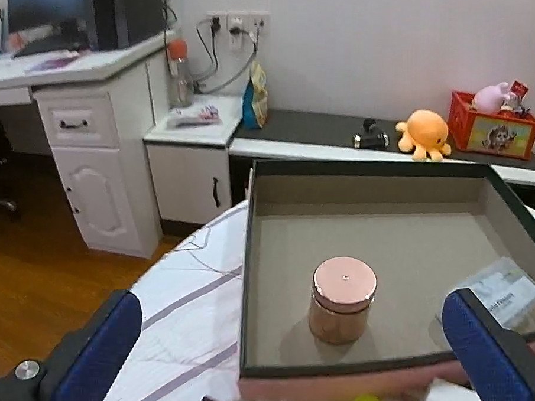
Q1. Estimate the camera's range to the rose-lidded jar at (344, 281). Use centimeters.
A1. 24.7 centimeters

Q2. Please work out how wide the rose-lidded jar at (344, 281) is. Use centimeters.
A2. 4.1 centimeters

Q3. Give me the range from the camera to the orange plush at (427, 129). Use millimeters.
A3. 1124 millimeters

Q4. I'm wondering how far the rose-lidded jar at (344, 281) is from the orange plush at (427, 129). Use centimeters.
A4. 100.3 centimeters

